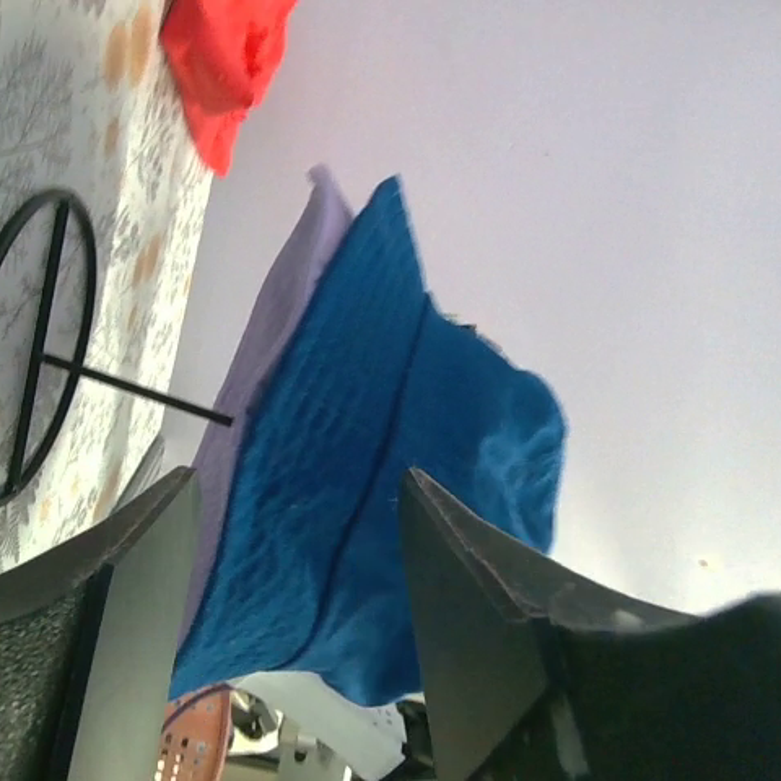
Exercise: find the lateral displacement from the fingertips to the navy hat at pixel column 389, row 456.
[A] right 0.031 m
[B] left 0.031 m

A

